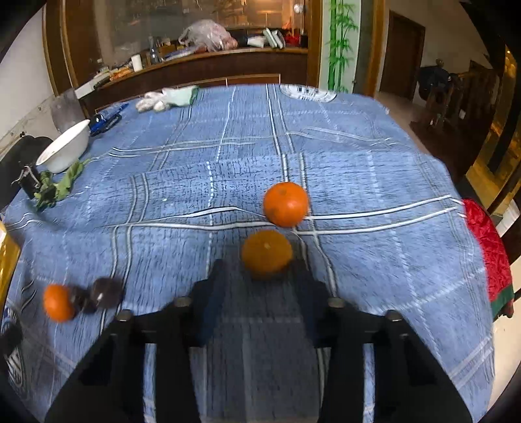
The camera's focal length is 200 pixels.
1. Looking at the small orange located at [286, 203], how wide is it?
~34 millimeters.
